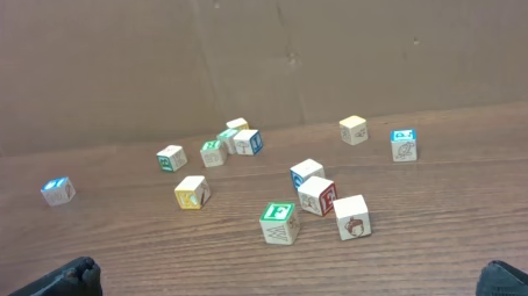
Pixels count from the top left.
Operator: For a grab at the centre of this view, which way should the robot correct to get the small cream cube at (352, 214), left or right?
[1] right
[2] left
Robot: [1] right
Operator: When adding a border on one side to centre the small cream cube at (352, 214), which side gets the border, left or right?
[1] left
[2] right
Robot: [2] right
